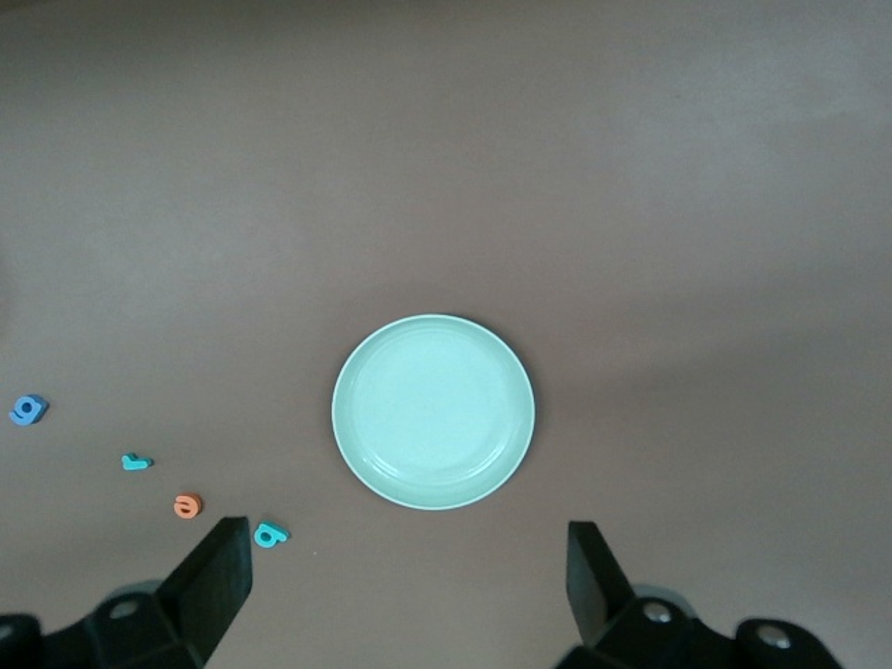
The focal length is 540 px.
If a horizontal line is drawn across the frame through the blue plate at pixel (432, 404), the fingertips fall below it.
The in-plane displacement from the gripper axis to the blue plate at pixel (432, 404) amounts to 0.3 cm left and 5.3 cm down.
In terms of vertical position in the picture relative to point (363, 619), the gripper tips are further up.
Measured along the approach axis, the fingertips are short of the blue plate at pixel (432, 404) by 38.0 cm.
